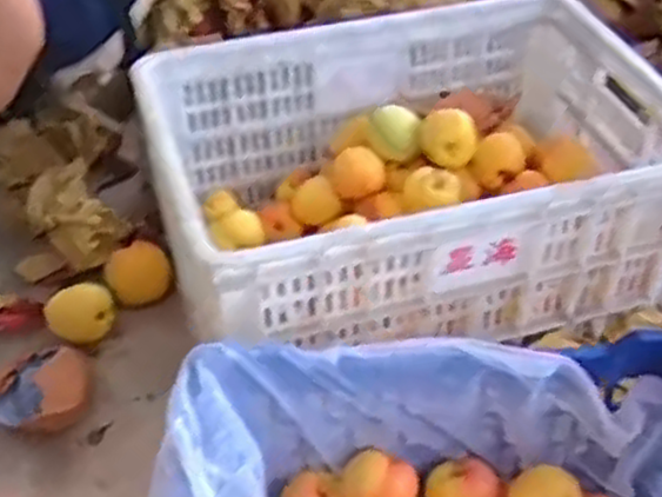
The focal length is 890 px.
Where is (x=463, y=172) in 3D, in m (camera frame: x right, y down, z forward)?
(0.153, -0.087, 1.024)

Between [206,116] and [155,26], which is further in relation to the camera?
[155,26]

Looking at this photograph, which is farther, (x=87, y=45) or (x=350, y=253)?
(x=87, y=45)

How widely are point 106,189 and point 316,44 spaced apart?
16.97 inches

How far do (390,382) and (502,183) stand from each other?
1.158 ft

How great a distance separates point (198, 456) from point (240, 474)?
0.143ft

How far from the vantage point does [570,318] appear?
933 mm

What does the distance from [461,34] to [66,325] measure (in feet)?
1.901

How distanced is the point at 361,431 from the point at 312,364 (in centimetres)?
9.3

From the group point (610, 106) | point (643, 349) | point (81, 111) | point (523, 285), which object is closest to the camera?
point (643, 349)

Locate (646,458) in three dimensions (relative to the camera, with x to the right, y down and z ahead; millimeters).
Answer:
(281, 187, 784)

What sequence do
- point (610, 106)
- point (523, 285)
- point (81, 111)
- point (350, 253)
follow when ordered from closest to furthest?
point (350, 253)
point (523, 285)
point (610, 106)
point (81, 111)

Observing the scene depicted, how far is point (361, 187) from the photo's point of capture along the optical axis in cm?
106.2

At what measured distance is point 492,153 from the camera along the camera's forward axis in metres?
1.003

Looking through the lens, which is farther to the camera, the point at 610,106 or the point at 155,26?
the point at 155,26

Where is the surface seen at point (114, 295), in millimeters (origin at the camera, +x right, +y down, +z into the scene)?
(-254, 55, 1060)

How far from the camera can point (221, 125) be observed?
1060 millimetres

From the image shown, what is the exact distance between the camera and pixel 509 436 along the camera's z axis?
78.7cm

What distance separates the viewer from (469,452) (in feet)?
2.629

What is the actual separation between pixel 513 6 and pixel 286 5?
1.653 ft

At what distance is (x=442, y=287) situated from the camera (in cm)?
86.2

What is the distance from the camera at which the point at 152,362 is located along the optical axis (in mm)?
1067

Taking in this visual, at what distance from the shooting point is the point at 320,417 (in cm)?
76.0
